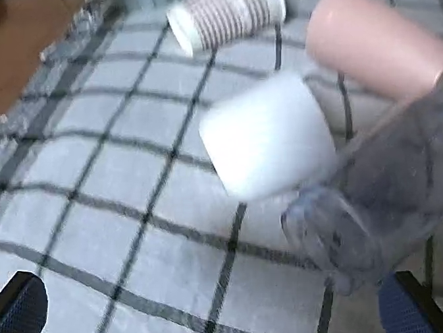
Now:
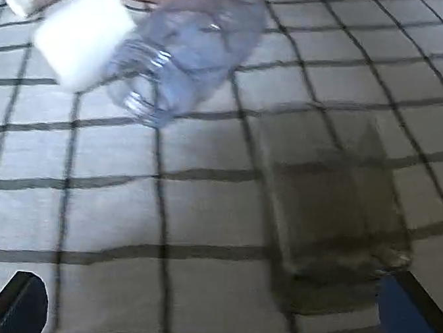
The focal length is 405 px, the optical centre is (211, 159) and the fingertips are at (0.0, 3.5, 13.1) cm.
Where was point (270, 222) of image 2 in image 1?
out of view
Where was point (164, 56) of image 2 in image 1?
[360, 217]
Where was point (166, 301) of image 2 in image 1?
out of view
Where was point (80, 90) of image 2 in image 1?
[246, 201]
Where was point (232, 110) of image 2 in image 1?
[422, 281]
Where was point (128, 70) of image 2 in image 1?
[313, 229]
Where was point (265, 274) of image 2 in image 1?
out of view
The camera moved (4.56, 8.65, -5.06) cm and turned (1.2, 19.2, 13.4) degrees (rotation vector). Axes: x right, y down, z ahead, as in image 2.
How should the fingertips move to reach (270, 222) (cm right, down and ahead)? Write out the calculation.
Match in image 1: out of view, so can't triangulate
Depth ~ 22.4 cm
Right of the camera = (x - centre x) * depth / focal length = (270 - 211) * 22.4 / 405 = 3.3 cm
Down from the camera = (y - centre y) * depth / focal length = (222 - 159) * 22.4 / 405 = 3.5 cm
Offset = (right, down, depth) - fingertips = (3.3, 3.5, 22.4) - (0.0, 3.5, 13.1) = (3.3, 0.0, 9.3) cm
Would the fingertips close on that exact spot? no
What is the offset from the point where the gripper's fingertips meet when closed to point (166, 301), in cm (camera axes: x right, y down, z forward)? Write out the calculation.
Match in image 1: out of view, so can't triangulate
Depth ~ 19.8 cm
Right of the camera ~ -2.3 cm
Down from the camera ~ 7.2 cm
Offset = (right, down, depth) - fingertips = (-2.3, 7.2, 19.8) - (0.0, 3.5, 13.1) = (-2.3, 3.7, 6.7) cm
Would the fingertips close on that exact spot? no
